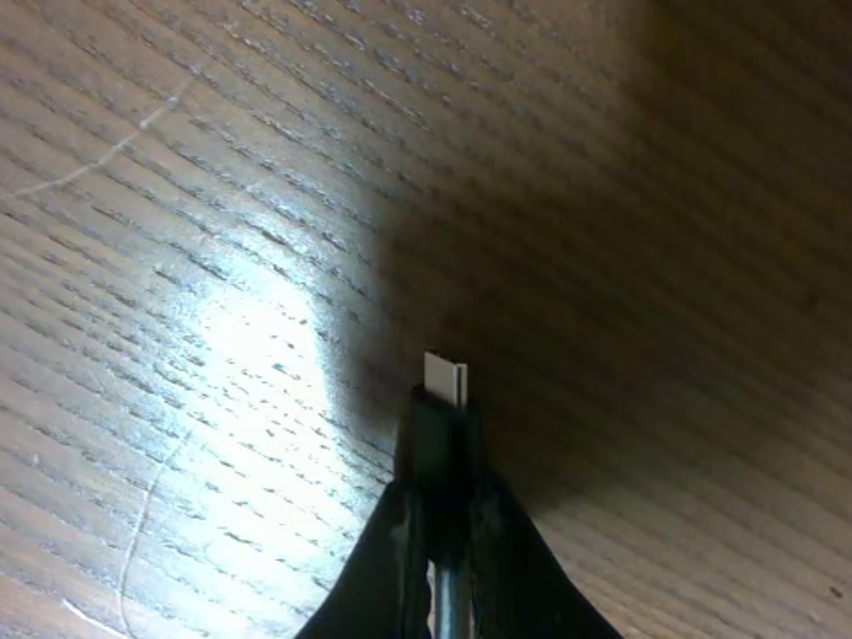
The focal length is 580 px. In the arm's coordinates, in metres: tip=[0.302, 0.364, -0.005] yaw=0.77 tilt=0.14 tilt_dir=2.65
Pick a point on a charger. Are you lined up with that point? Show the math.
Charger: at (439, 426)
Going straight down, the gripper lands at: (429, 513)
Error right in the image ≈ 0.002 m
Error up in the image ≈ 0.019 m
Image right, in the arm's axes = (cos(yaw), sin(yaw)) = (cos(0.77), sin(0.77)) = (0.718, 0.696)
Image up, in the arm's axes = (-sin(yaw), cos(yaw)) = (-0.696, 0.718)
Move = error right × image right + error up × image up = 0.002 × (0.718, 0.696) + 0.019 × (-0.696, 0.718) = (-0.012, 0.015) m
Goal = tip + move = (0.302, 0.364) + (-0.012, 0.015) = (0.290, 0.379) m
Length of the move = √((-0.012)² + 0.015²) = 0.019 m
Lined up (within 0.02 m)? 0.019 < 0.02, so yes
